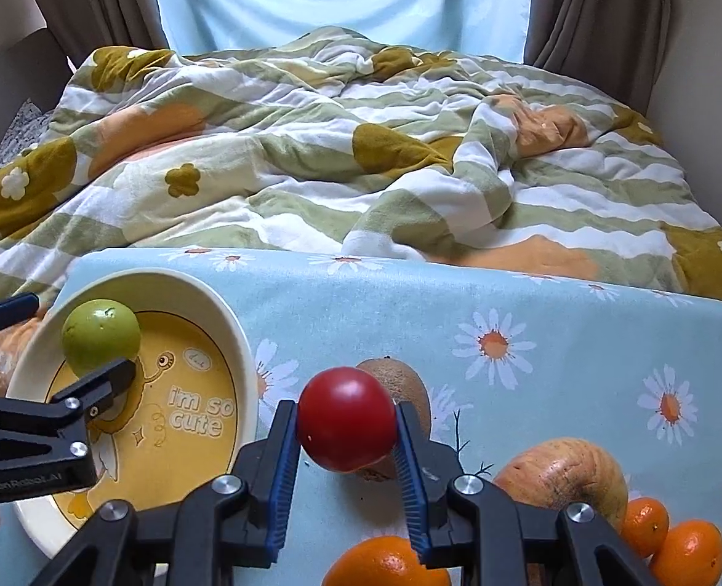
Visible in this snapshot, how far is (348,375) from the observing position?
0.372 feet

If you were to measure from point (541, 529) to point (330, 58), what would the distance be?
105.0 cm

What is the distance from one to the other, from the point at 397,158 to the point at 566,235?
290 millimetres

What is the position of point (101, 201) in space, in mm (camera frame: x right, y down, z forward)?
(-460, -173, 546)

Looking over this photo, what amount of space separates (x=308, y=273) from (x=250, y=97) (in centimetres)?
63.9

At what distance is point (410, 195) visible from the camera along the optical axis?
0.452 metres

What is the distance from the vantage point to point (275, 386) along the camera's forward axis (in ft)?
0.709

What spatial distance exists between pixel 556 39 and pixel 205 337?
1319mm

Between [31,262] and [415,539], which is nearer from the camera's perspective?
[415,539]

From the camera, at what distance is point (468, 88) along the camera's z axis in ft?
2.482

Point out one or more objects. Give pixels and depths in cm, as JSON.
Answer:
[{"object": "brown kiwi", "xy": [407, 379], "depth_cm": 18.5}, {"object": "flowered worktop", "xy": [557, 304], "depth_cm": 24.3}, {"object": "round red fruit", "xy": [347, 425], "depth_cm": 10.2}]

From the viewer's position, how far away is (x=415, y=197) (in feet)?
1.483

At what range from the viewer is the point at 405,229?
1.415 feet

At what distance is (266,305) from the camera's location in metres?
0.249

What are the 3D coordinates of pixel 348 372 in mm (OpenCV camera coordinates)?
(-4, 25, 115)

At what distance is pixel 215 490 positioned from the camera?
7.2 centimetres

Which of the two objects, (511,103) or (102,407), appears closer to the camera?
(102,407)

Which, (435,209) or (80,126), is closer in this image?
(435,209)
